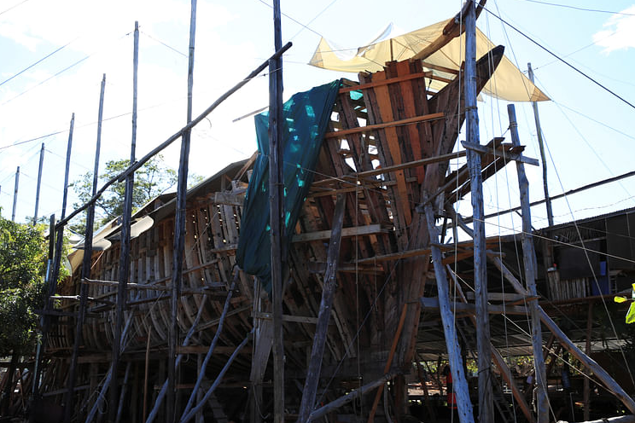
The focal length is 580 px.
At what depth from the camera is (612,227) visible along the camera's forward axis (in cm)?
1182

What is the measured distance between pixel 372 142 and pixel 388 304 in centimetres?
306

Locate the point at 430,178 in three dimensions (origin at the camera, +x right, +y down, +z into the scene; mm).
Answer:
(1910, -556, 9873)

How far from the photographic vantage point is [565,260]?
1233cm

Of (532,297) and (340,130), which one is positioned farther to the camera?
(340,130)

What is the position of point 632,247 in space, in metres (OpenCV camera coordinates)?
(6.10, 0.70, 11.37)

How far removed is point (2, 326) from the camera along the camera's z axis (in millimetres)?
14528

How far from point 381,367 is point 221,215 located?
5402mm

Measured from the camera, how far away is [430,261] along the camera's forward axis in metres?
9.94

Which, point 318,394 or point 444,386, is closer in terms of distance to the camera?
point 318,394

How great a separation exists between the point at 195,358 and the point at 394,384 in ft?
21.1

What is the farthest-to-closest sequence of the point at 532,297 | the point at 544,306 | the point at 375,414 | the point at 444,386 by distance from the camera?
1. the point at 444,386
2. the point at 544,306
3. the point at 375,414
4. the point at 532,297

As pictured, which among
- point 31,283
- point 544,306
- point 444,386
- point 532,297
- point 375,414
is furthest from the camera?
point 444,386

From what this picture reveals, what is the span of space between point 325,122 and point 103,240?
26.5 feet

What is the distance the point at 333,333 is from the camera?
11.1 m

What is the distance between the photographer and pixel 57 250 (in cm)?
1599

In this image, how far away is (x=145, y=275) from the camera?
52.0ft

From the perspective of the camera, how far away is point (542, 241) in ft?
41.5

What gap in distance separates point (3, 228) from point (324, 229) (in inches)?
415

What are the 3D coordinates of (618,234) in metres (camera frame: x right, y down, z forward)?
(5.98, 0.45, 11.67)

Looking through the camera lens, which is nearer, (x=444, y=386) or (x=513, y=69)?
(x=513, y=69)

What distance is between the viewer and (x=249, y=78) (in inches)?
386

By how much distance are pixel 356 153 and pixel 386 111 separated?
35.5 inches
